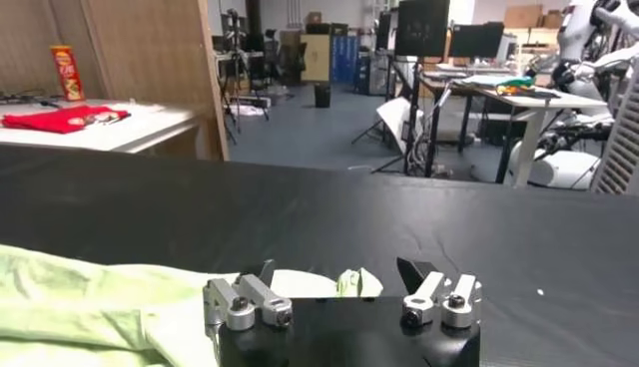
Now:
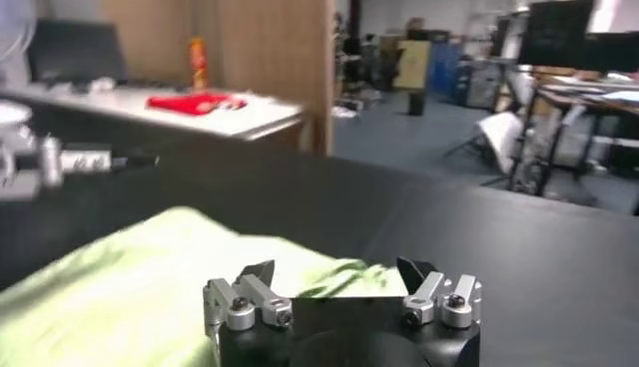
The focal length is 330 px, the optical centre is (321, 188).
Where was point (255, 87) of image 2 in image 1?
[140, 95]
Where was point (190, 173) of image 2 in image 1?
[52, 196]
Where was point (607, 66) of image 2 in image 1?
[471, 52]
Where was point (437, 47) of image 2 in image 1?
[337, 40]
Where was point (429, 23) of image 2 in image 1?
[327, 17]
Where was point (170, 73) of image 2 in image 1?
[37, 85]
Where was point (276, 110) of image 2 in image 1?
[162, 118]
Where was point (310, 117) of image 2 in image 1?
[202, 121]
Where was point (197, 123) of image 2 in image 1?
[66, 141]
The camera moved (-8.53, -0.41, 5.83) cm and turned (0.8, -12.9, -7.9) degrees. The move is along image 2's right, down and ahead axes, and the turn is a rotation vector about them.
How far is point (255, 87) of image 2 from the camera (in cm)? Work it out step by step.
Match in image 1: (140, 95)
Lens distortion: small
Corrected for the turn = (140, 95) rotated by (-0.8, 12.9, 7.9) degrees = (240, 91)
Parallax in x = 240 - 255 = -15 px
Pixels from centre = 240 - 321 = -81 px
Depth = (focal length · move right - pixels from centre · move ahead) / parallax = (330 · (-8.53) - (-81) · 5.83) / (-15) = (-2814.9 - (-472.23)) / (-15) = -2342.67 / (-15) = 156.2 cm
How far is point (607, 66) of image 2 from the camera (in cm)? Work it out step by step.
Match in image 1: (471, 52)
Lens distortion: small
Corrected for the turn = (471, 52) rotated by (-0.8, 12.9, 7.9) degrees = (592, 68)
Parallax in x = 592 - 607 = -15 px
Pixels from centre = 592 - 321 = 271 px
Depth = (focal length · move right - pixels from centre · move ahead) / parallax = (330 · (-8.53) - 271 · 5.83) / (-15) = (-2814.9 - 1579.93) / (-15) = -4394.83 / (-15) = 293.0 cm
